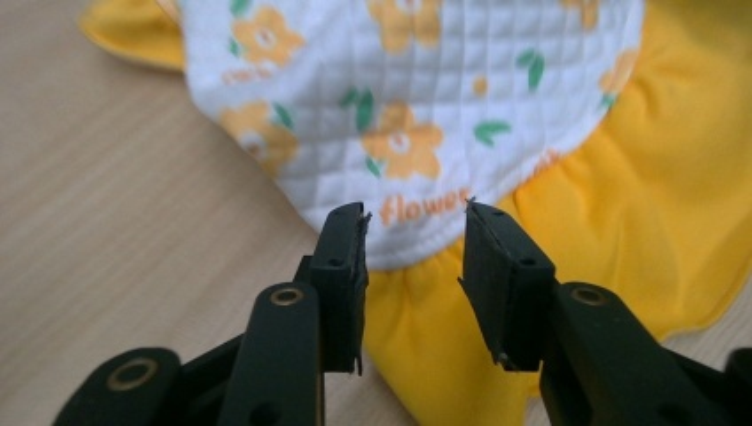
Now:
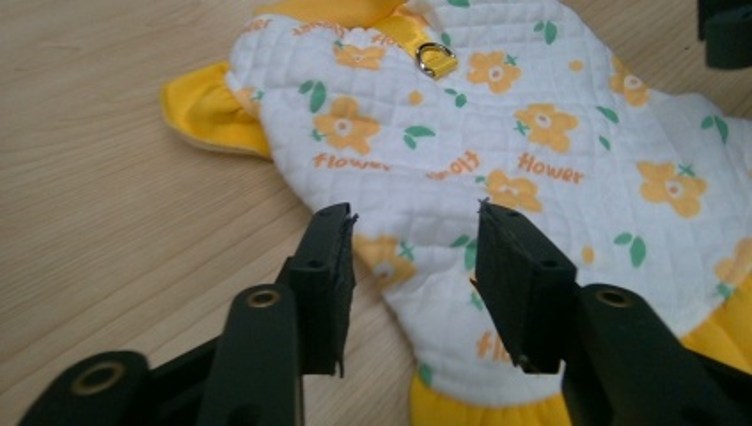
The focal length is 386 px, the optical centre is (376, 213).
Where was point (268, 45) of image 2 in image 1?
out of view
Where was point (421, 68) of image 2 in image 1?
out of view
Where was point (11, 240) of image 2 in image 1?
out of view
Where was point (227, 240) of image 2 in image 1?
[91, 122]
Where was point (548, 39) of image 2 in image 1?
out of view
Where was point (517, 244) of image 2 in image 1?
on the gripper
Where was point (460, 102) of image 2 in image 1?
out of view
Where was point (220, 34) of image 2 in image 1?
out of view
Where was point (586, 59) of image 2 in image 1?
out of view
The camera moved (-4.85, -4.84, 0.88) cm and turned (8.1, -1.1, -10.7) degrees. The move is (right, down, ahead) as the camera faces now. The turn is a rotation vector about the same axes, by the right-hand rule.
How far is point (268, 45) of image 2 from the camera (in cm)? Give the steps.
Match in image 1: out of view, so can't triangulate
Depth by eye ≈ 18.7 cm
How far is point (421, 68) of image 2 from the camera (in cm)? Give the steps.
Match in image 1: out of view, so can't triangulate
Depth by eye ≈ 19.8 cm
